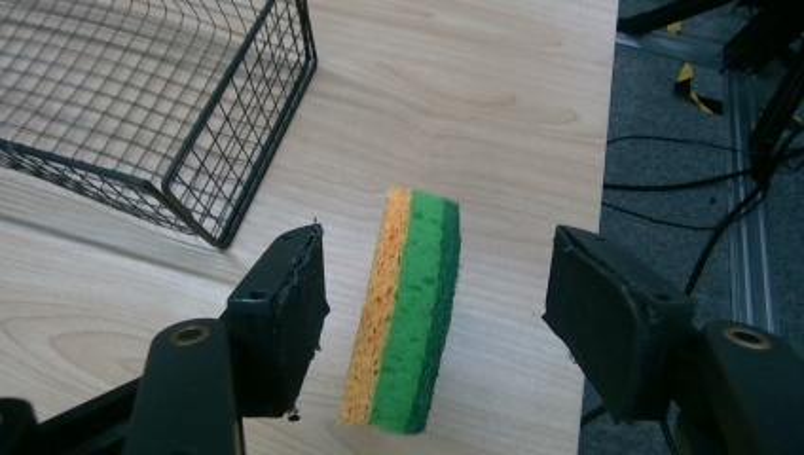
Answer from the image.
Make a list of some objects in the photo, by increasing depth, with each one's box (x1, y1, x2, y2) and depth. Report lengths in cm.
1. green and orange sponge: [339, 186, 461, 434]; 11.8 cm
2. black wire basket: [0, 0, 317, 248]; 26.1 cm

